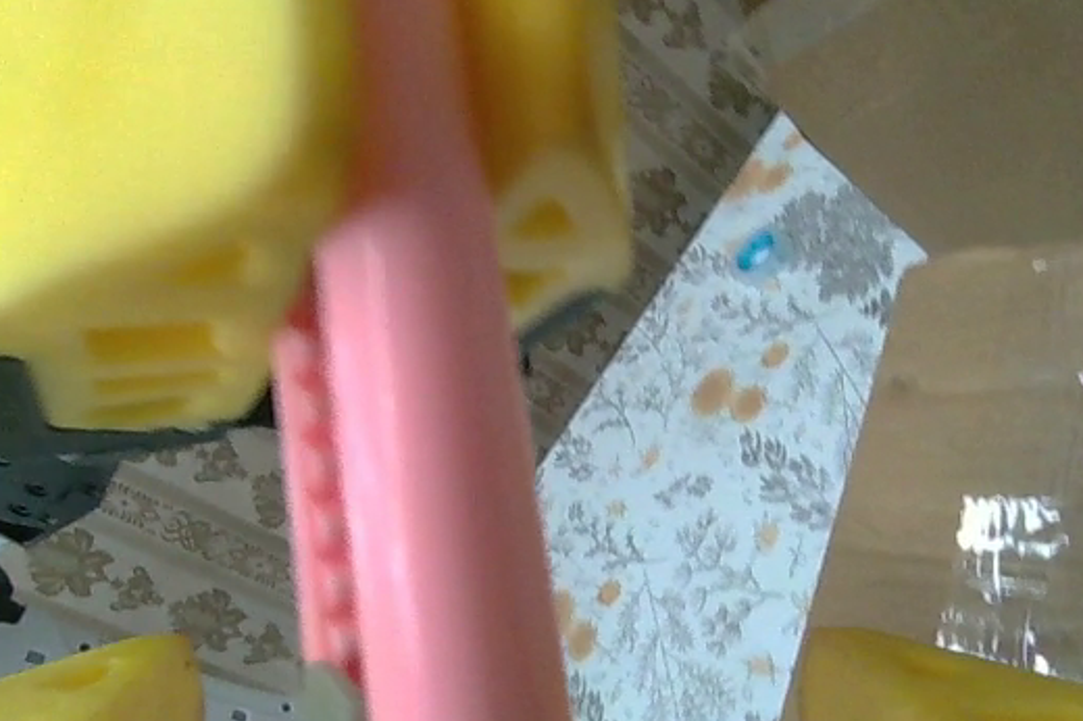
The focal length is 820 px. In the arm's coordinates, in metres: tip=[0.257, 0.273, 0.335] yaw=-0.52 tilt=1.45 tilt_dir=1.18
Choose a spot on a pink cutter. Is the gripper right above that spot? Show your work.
Pink cutter: at (423, 578)
Spot straight below the gripper: (501, 669)
Gap right in the picture ≈ 0.034 m (measured parallel to the ground, though from here the point appears left of the landing spot)
Gap up in the picture ≈ -0.028 m (measured parallel to the ground, though from here the point appears above the landing spot)
Picture right, in the arm's axes = (cos(yaw), sin(yaw)) = (cos(-0.52), sin(-0.52)) = (0.868, -0.497)
Picture up, in the arm's axes = (-sin(yaw), cos(yaw)) = (0.497, 0.868)
Move = gap right × picture right + gap up × picture up = 0.034 × (0.868, -0.497) + (-0.028) × (0.497, 0.868) = (0.016, -0.041) m
Goal = tip + move = (0.257, 0.273) + (0.016, -0.041) = (0.273, 0.232) m
Distance to move = √(0.016² + (-0.041)²) = 0.044 m
Lined up (within 0.02 m)? 0.044 ≥ 0.02, so no
